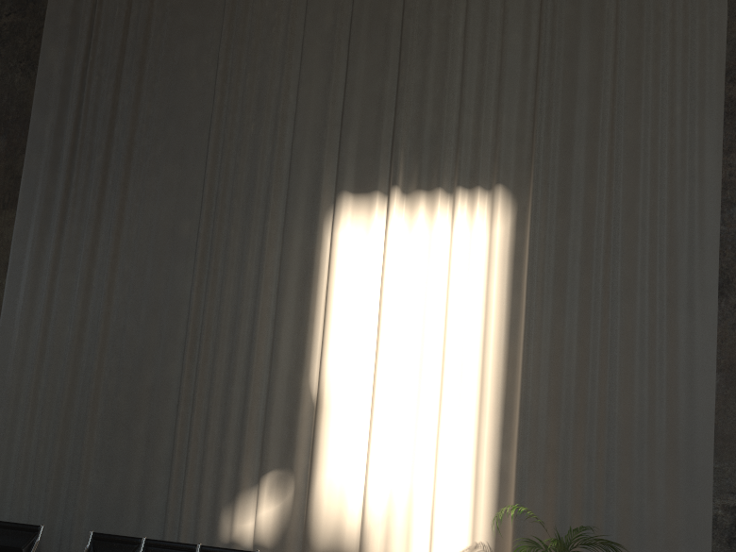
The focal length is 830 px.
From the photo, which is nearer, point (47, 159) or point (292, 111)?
point (292, 111)

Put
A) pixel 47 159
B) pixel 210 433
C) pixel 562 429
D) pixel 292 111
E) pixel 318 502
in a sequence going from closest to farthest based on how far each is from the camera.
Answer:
pixel 562 429, pixel 318 502, pixel 210 433, pixel 292 111, pixel 47 159

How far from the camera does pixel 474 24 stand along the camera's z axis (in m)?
8.69

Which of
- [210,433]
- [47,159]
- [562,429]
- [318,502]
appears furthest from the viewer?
[47,159]

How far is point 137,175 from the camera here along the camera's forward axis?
9559 millimetres

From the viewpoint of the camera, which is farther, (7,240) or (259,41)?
(7,240)

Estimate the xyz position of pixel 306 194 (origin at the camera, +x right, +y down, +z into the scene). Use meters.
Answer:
(-0.65, -0.83, 8.81)

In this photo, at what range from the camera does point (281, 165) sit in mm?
9021

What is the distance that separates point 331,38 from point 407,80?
107 centimetres

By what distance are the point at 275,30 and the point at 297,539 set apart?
5.46m

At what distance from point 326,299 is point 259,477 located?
1.93m

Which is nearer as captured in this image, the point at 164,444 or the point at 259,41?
the point at 164,444

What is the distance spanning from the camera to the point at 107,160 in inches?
385

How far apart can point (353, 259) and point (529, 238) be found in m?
1.75

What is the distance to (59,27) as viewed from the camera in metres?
10.5

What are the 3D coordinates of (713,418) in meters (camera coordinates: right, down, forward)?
(2.91, 1.20, 7.01)

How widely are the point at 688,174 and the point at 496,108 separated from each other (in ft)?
6.25

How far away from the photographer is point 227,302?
8.75 m

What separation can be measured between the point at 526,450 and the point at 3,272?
6644 millimetres

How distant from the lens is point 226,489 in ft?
26.8

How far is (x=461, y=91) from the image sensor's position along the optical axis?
8554 millimetres

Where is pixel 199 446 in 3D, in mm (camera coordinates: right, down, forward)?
(-1754, 1768, 8429)

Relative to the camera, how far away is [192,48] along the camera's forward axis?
32.1 feet
